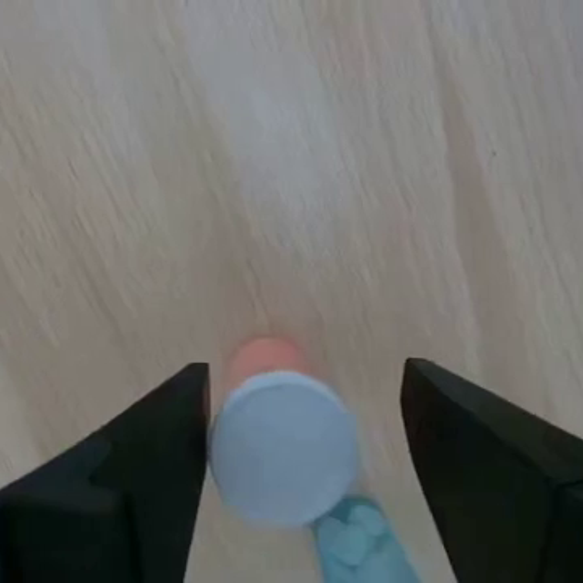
Query: Up or down, going by the wrist camera, to point the end effector at the small orange bottle at [280, 436]?
Result: Down
